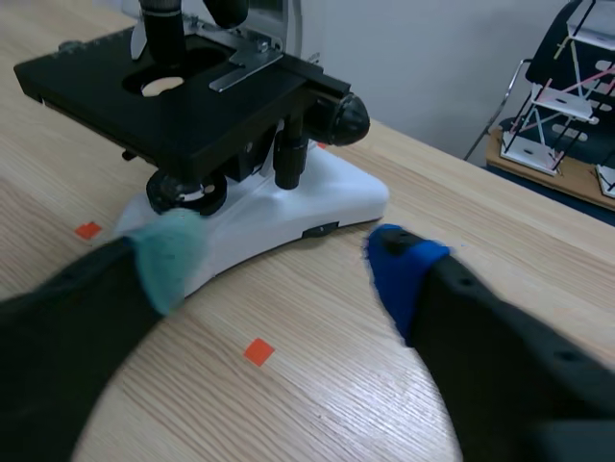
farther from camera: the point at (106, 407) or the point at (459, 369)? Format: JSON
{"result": "point at (106, 407)"}
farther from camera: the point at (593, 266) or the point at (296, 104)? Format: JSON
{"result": "point at (593, 266)"}
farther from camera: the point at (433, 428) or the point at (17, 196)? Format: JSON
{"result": "point at (17, 196)"}
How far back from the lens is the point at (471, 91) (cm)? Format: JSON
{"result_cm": 134.4}
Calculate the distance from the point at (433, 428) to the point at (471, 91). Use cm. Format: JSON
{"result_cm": 132.3}
